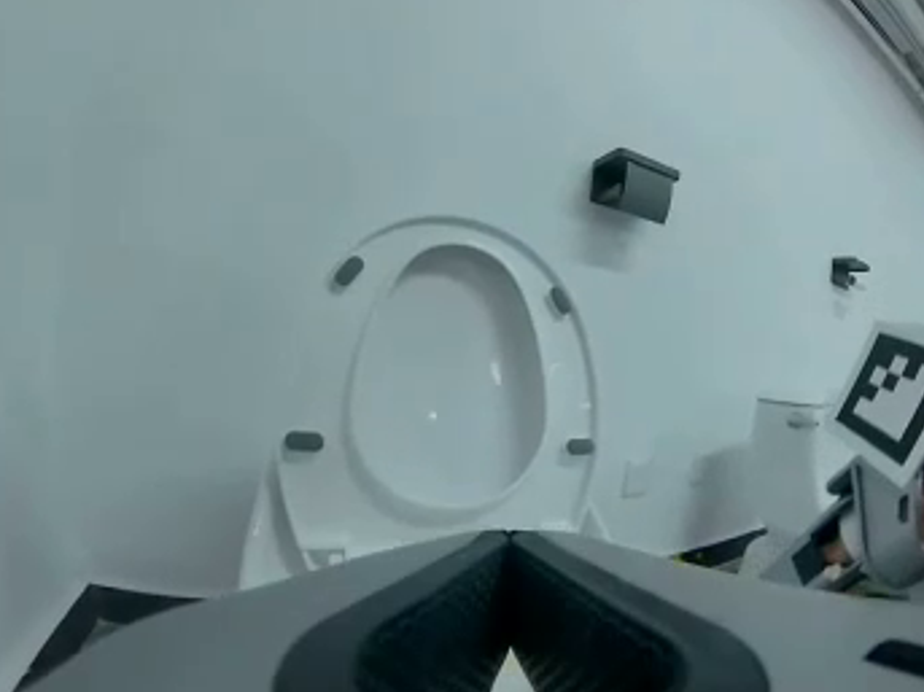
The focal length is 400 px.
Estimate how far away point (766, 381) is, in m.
1.098
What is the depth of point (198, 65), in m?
0.527
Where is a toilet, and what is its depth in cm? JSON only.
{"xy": [448, 416], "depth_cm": 45.0}
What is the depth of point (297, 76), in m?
0.600
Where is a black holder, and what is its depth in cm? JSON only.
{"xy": [634, 184], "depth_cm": 75.5}
